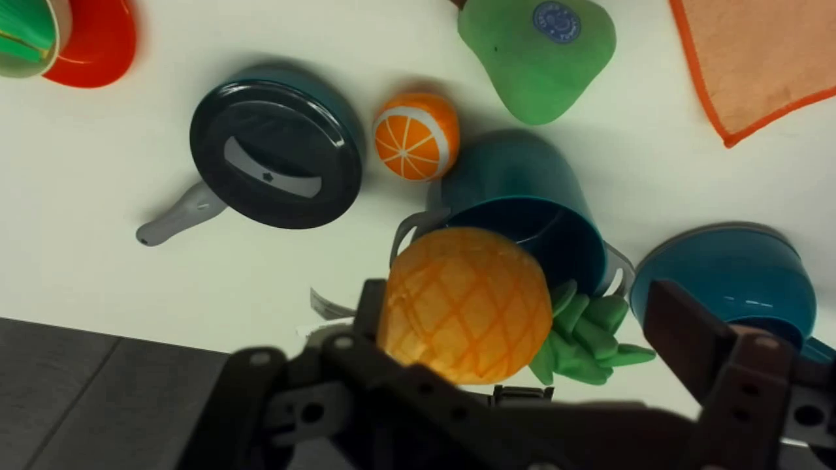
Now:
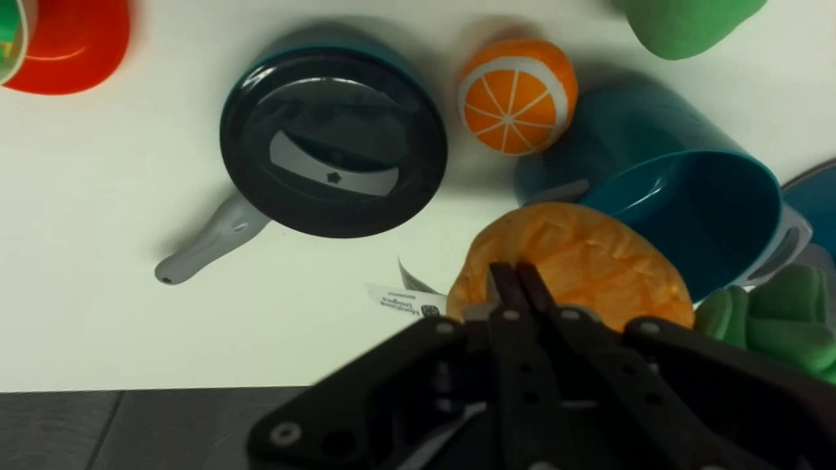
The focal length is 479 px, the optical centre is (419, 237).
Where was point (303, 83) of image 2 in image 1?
[252, 103]
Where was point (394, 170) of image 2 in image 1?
[318, 178]
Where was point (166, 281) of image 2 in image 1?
[144, 242]
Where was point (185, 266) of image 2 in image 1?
[159, 232]
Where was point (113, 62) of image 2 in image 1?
[121, 70]
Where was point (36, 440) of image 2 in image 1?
[31, 375]
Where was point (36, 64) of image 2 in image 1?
[65, 63]
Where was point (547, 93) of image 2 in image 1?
[431, 136]
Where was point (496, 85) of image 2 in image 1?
[394, 126]
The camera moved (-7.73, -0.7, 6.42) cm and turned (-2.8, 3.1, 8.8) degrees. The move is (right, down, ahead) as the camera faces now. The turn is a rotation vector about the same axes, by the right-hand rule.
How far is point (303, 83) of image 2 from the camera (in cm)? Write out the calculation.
In image 1: (252, 103)
Lens distortion: small
With the camera's turn undone = (252, 103) rotated by (2.8, -3.1, -8.8) degrees = (199, 105)
Shift in x = 199 − 303 = -104 px
Pixels from centre = 199 − 419 = -220 px
Depth = (focal length × move right − pixels from centre × move ahead) ÷ shift = (479 × (-7.73) − (-220) × 6.42) ÷ (-104) = (-3702.67 − (-1412.4)) ÷ (-104) = -2290.27 ÷ (-104) = 22.0 cm
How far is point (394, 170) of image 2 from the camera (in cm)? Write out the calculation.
In image 1: (318, 178)
Lens distortion: small
With the camera's turn undone = (318, 178) rotated by (2.8, -3.1, -8.8) degrees = (280, 172)
Shift in x = 280 − 394 = -114 px
Pixels from centre = 280 − 419 = -139 px
Depth = (focal length × move right − pixels from centre × move ahead) ÷ shift = (479 × (-7.73) − (-139) × 6.42) ÷ (-114) = (-3702.67 − (-892.38)) ÷ (-114) = -2810.29 ÷ (-114) = 24.7 cm
